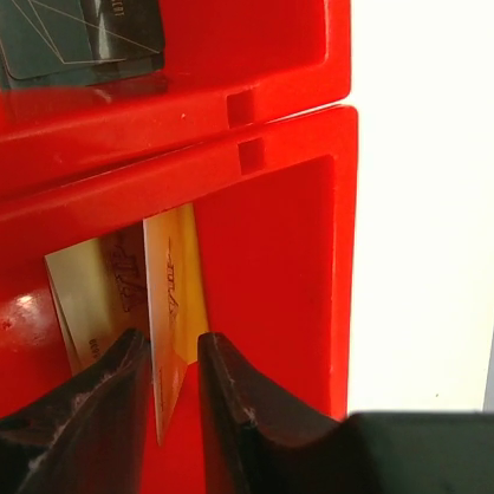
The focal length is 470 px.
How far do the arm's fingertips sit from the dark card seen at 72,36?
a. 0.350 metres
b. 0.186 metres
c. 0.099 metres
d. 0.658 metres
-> c.
